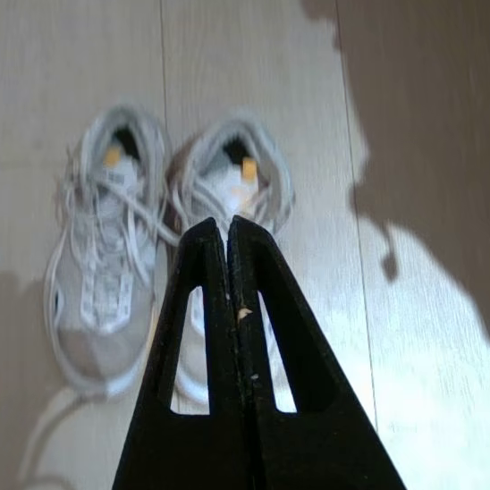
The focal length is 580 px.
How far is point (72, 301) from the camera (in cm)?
56.1
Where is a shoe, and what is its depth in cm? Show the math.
Pixel: (100, 268)
Edges: (85, 395), (138, 109)
Span in pixels = √((138 - 85)² + (395 - 109)²) = 291 px
Real span ≈ 27.2 cm
Depth = focal length × real span / span in pixels = 580 × 27.2 / 291 = 54.2 cm
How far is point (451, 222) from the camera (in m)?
0.63
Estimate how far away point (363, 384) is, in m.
0.60
